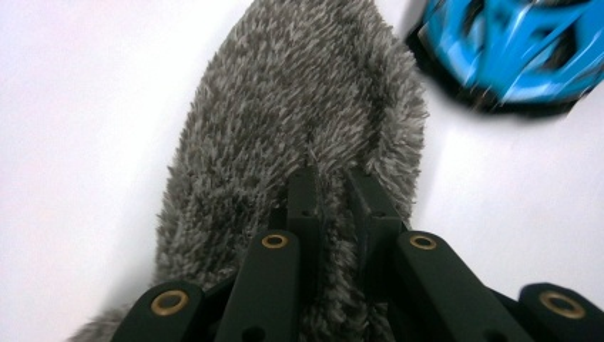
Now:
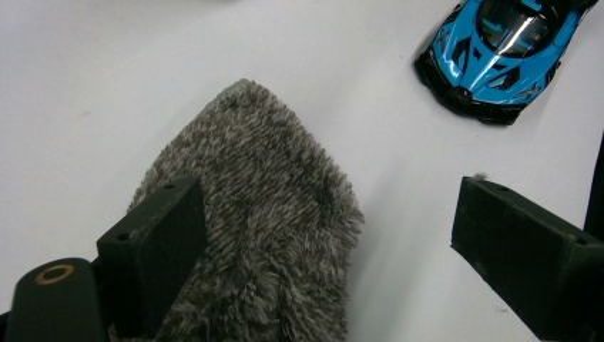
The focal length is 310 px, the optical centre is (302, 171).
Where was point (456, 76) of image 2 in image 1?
[469, 67]
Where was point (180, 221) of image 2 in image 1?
on the gripper
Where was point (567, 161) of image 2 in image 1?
out of view
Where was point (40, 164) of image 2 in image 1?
out of view
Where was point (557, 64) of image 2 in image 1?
out of view
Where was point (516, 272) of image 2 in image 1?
on the gripper
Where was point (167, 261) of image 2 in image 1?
on the gripper
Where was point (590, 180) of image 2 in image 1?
out of view
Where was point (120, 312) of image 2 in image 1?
on the gripper
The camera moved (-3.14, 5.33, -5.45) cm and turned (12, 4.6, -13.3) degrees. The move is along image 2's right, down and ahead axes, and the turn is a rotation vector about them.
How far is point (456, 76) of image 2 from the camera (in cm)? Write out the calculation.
In image 1: (469, 67)
Lens distortion: small
With the camera's turn undone = (469, 67) rotated by (-12, -4.6, 13.3) degrees = (444, 172)
Shift in y = 172 - 76 = 96 px
Pixels from centre = 172 - 171 = 1 px
Depth = (focal length * move down - pixels from centre * move ahead) / shift = (310 * 5.33 - 1 * (-5.45)) / 96 = (1652.3 - (-5.45)) / 96 = 1657.75 / 96 = 17.3 cm
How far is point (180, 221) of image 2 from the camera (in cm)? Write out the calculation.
In image 1: it moves with the camera, so can't triangulate
Depth by eye ~ 8.0 cm
